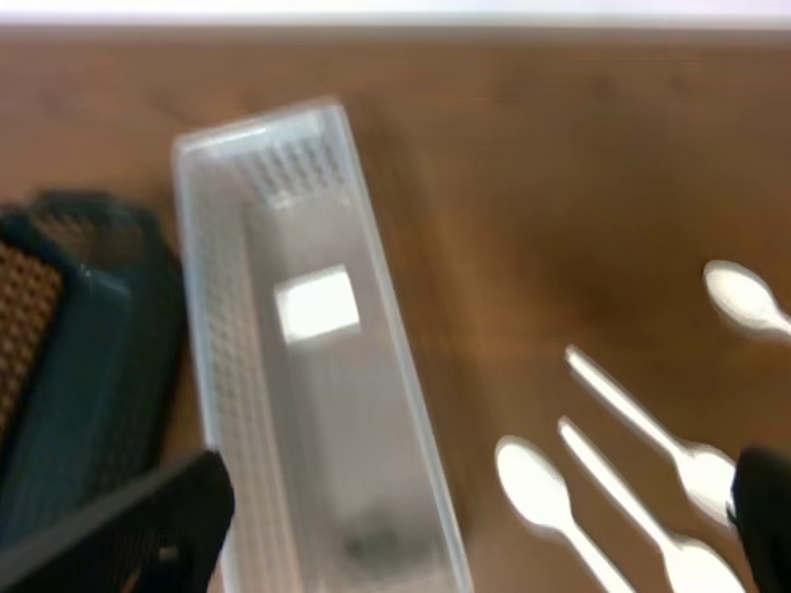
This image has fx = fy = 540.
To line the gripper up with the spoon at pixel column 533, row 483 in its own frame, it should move 0.04 m to the right and 0.21 m down.
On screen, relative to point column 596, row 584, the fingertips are higher.
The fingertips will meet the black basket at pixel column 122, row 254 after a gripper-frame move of 0.27 m to the left, 0.07 m down and 0.32 m forward.
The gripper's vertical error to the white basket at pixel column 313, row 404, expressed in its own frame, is 0.17 m down.
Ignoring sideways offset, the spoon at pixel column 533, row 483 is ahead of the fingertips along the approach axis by 0.21 m.
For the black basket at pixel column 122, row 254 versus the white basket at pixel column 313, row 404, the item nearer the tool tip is the white basket.
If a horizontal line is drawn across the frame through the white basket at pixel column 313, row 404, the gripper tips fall below it.
